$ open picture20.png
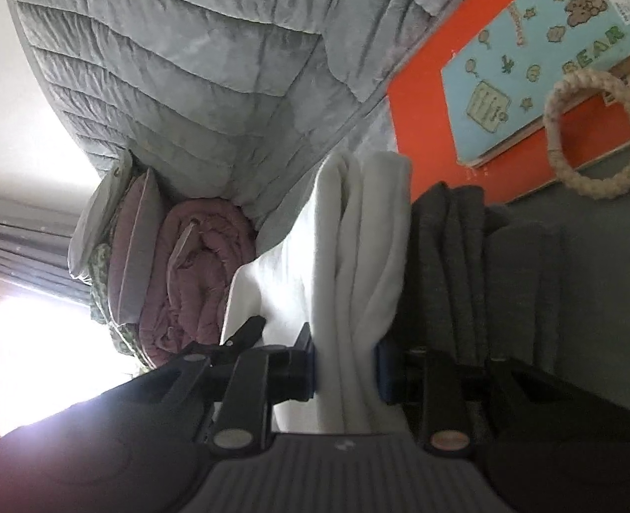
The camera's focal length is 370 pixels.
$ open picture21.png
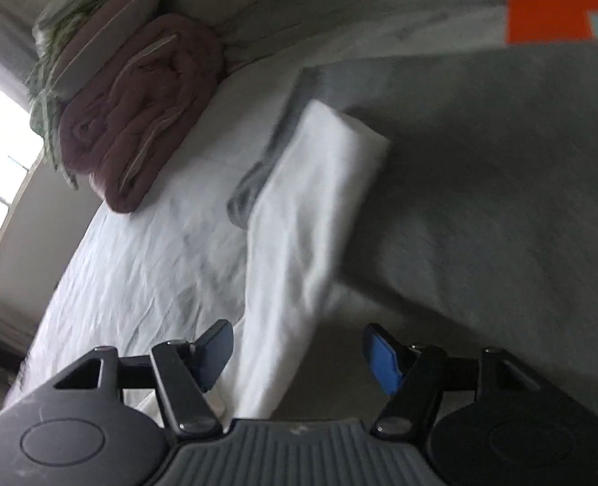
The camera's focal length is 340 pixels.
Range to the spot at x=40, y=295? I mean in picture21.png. 78.4 inches
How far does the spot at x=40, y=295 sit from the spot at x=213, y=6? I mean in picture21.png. 96.9 inches
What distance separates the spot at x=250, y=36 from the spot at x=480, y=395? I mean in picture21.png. 29.6 inches
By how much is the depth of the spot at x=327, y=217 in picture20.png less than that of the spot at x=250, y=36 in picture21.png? 19.8 inches
